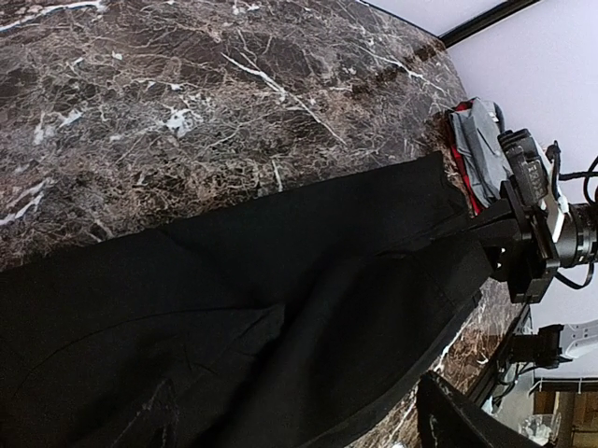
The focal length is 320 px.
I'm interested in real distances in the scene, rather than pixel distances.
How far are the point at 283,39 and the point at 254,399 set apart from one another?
37.0 cm

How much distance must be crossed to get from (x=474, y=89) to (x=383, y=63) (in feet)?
1.43

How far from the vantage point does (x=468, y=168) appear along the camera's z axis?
521mm

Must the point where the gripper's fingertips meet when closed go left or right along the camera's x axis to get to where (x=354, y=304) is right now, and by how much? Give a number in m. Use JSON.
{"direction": "right", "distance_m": 0.050}

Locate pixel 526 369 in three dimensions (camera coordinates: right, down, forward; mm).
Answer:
(538, 329, 545)

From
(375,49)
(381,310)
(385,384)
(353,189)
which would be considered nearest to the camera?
(385,384)

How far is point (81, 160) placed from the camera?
0.20 meters

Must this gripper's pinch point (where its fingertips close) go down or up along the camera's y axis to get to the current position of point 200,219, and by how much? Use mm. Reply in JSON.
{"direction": "up", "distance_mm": 58}

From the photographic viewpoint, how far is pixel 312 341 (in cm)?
24.5

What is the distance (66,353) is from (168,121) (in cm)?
19.4

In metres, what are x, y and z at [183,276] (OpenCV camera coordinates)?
(-0.073, 0.035, 0.209)

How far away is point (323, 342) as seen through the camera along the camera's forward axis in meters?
0.25

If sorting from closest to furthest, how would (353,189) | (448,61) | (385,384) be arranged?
(385,384), (353,189), (448,61)

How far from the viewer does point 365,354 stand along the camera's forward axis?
23.0 centimetres

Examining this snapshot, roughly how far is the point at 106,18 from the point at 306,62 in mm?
230

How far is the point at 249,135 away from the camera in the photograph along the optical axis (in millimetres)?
287

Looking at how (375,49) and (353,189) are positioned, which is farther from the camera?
(375,49)

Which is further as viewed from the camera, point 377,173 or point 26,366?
point 377,173

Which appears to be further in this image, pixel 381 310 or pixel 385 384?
pixel 381 310

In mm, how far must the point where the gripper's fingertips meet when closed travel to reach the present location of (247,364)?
136

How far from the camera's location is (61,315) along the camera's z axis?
0.541ft

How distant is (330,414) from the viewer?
219 mm

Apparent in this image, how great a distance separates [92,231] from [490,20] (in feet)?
3.05

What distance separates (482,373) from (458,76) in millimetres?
671

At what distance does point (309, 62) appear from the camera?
0.35 m

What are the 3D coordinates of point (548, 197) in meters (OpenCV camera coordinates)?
(0.198, -0.022, 0.192)

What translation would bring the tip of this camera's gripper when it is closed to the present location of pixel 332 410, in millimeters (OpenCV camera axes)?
(29, 89, 127)
